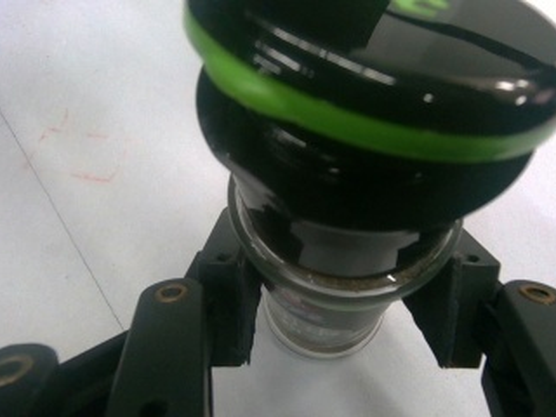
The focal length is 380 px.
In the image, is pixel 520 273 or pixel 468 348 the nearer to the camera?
pixel 468 348

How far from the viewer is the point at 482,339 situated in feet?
0.23

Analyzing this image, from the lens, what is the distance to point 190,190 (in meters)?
0.16

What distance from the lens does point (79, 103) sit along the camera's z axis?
7.44 inches

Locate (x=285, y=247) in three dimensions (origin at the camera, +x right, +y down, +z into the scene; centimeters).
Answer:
(0.1, 0.6, 6.2)

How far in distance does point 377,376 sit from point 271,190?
0.10m

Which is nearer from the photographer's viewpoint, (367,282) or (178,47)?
(367,282)

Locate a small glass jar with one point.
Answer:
(324, 325)

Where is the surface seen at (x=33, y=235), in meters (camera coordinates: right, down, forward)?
(-0.097, 0.011, 0.155)

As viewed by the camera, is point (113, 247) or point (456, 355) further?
point (113, 247)

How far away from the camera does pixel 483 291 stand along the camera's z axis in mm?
71

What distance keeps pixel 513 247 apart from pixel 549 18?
147 mm

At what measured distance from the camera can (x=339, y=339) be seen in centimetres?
9.2

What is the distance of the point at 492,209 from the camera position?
0.15m

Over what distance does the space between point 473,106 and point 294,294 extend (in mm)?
42

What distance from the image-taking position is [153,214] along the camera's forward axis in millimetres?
157

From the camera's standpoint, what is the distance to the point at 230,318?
7.4 centimetres

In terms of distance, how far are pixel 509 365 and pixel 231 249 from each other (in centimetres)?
5.4
